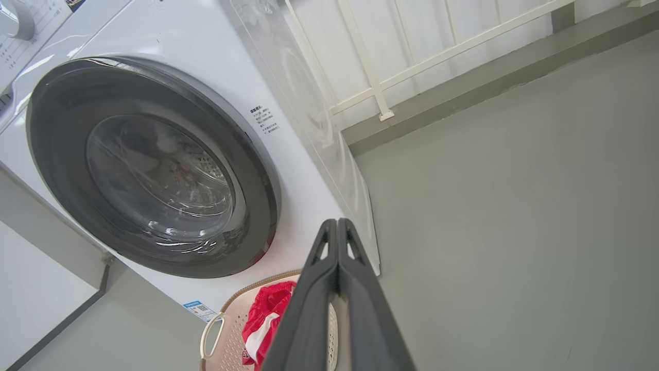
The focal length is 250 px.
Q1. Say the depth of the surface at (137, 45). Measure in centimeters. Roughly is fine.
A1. 38 centimeters

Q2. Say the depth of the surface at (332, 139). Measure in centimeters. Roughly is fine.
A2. 73 centimeters

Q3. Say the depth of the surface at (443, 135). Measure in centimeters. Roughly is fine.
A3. 113 centimeters

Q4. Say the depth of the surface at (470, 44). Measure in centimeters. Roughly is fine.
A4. 117 centimeters

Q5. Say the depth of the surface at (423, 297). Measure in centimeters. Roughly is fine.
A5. 60 centimeters

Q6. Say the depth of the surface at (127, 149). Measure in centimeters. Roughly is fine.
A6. 51 centimeters

